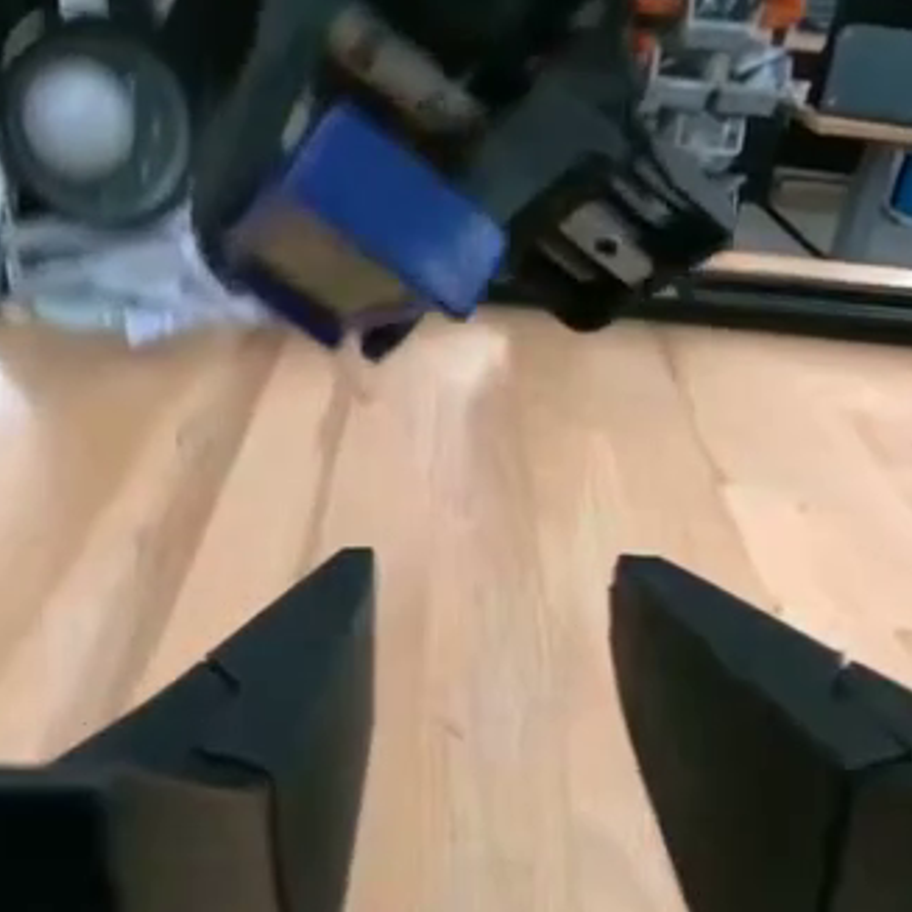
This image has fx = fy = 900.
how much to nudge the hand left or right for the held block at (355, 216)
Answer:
left: 1.8 centimeters
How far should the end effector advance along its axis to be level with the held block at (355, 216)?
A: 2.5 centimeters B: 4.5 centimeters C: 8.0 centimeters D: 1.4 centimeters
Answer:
B
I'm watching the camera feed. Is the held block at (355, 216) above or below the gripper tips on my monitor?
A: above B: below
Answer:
A
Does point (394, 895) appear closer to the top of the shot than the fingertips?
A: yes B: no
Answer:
B
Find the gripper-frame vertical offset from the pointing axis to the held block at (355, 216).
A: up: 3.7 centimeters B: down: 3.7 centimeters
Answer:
A
